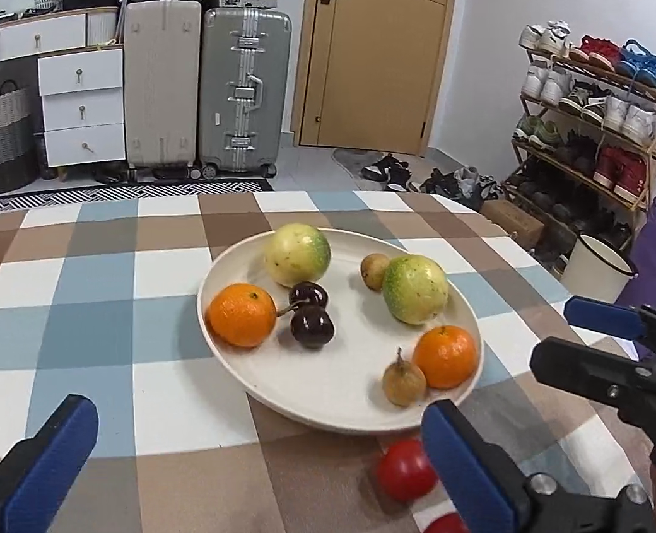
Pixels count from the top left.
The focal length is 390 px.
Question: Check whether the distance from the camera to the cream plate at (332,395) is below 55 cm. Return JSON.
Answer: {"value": true}

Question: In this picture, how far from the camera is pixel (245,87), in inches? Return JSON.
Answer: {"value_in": 53.8}

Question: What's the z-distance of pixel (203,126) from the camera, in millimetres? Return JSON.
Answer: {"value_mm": 1420}

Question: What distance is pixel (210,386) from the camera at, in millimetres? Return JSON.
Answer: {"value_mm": 211}

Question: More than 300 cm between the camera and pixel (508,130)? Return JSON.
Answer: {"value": false}

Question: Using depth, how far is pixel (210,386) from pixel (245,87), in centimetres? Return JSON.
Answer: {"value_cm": 140.6}

